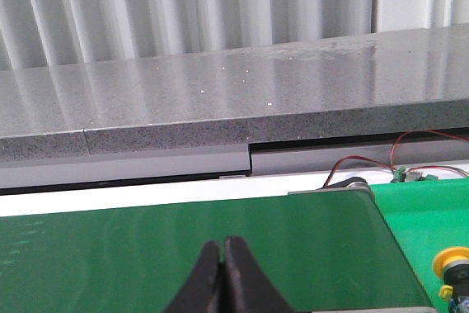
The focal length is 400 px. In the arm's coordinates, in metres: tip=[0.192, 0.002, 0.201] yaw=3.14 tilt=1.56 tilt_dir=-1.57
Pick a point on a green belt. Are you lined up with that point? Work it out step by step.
Green belt: pixel (166, 253)
Spot straight below the gripper: below the picture
Offset right in the picture ≈ -0.062 m
Offset up in the picture ≈ 0.184 m
Picture right, in the arm's axes = (cos(yaw), sin(yaw)) = (cos(3.14), sin(3.14)) = (-1.000, 0.002)
Picture up, in the arm's axes = (-sin(yaw), cos(yaw)) = (-0.002, -1.000)
Move = offset right · picture right + offset up · picture up = -0.062 · (-1.000, 0.002) + 0.184 · (-0.002, -1.000) = (0.062, -0.184) m
New position = tip + move = (0.192, 0.002) + (0.062, -0.184) = (0.254, -0.182) m
Length of the move = √(0.062² + (-0.184)²) = 0.194 m
Lined up (within 0.02 m)? 0.194 ≥ 0.02, so no
